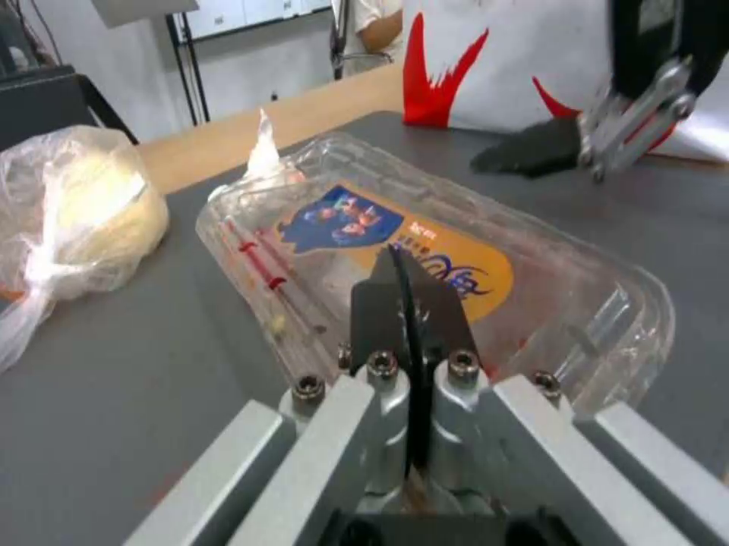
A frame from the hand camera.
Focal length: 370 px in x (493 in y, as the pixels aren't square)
> nearer the camera? pixel <602, 312> or pixel <130, 259>
pixel <602, 312>
> Estimate how far from the lens pixel <485, 50> is. Answer in inches. Round it. Leave out the unit.
11
> How far away does pixel <458, 439> sit from the point where this was shot (inches)? Round it. Leave out the unit.
4
> If you stretched a string from pixel <485, 50> straight to pixel <130, 259>, how long would it be (inches)? Round it. Leave out the unit.
11
> So how far is pixel <602, 312> from pixel <688, 218> (inches)? Round it. Leave out the unit.
3
> Depth of pixel <292, 336> from the viewer (inches)? Round it. Leave out the unit.
7
